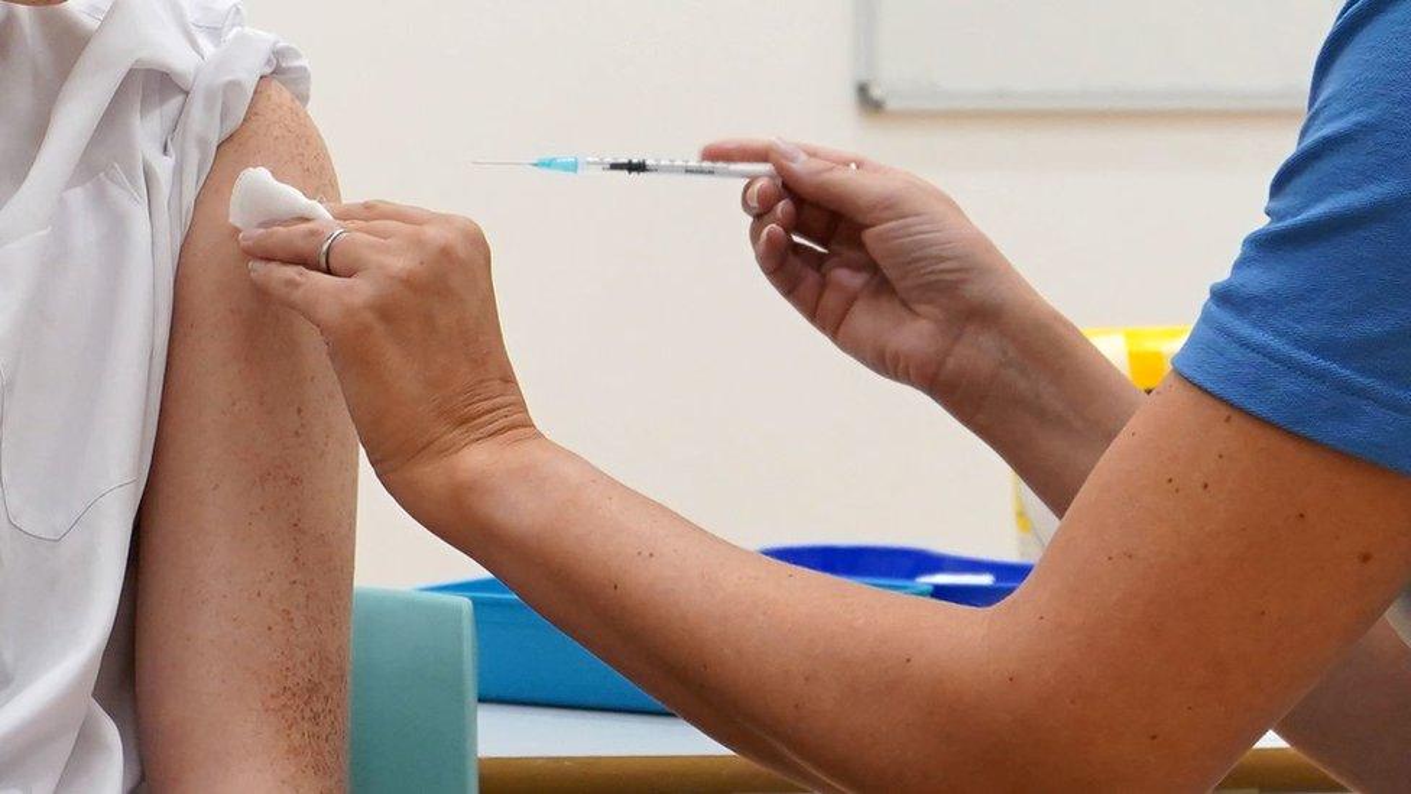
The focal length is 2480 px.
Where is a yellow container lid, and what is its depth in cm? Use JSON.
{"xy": [1141, 350], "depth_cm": 158.6}
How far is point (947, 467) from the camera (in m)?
2.146
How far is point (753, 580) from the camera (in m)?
0.956
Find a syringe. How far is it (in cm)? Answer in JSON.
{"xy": [648, 165], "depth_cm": 115.3}
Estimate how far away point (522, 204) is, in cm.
208.1
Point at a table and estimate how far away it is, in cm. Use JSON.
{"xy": [716, 767], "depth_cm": 123.3}
